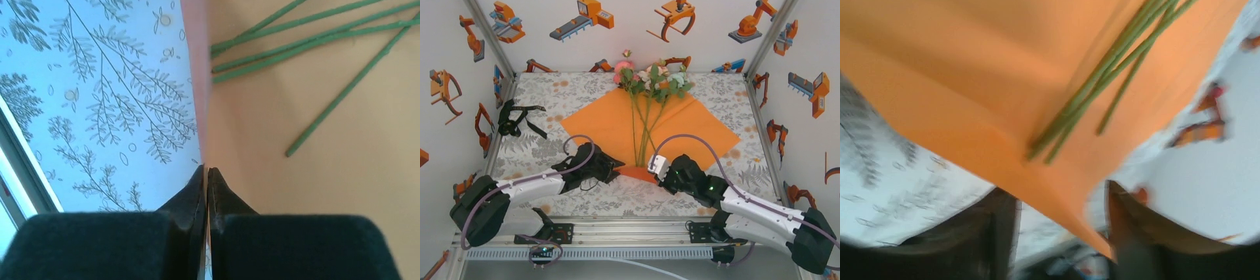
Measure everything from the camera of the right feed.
> Relative to my gripper, is the stems at pixel (1124, 60) on the left or the right?
Right
